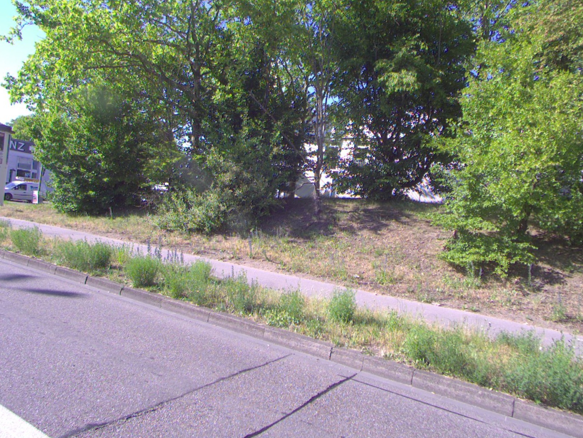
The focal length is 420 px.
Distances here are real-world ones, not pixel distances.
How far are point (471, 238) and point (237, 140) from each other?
28.4 ft

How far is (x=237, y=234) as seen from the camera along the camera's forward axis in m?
13.7

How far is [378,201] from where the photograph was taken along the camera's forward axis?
611 inches

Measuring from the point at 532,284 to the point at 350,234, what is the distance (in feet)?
16.8

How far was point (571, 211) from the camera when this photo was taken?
892 centimetres

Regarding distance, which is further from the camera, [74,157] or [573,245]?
[74,157]

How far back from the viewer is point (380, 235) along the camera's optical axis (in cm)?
1253

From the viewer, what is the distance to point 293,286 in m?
8.91

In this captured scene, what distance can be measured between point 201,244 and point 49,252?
439cm

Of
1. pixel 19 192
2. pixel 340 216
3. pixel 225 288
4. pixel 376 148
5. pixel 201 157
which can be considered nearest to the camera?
pixel 225 288

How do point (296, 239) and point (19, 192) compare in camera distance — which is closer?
point (296, 239)

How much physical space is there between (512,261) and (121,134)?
15.2m

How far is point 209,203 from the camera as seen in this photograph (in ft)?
44.3

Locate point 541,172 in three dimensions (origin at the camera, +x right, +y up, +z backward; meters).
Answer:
(5.96, 1.07, -10.20)

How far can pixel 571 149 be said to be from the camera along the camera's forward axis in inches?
356

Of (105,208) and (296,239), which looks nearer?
(296,239)

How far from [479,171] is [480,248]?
5.67 feet

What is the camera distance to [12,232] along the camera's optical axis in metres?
11.4

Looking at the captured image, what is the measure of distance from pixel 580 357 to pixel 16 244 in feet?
36.0

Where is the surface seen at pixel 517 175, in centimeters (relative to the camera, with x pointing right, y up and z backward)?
(482, 88, -911)

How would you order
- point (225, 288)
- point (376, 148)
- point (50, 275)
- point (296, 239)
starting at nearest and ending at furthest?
point (225, 288), point (50, 275), point (296, 239), point (376, 148)

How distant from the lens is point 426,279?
9.91m

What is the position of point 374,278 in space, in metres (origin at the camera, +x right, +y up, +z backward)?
(1.94, -1.35, -9.94)
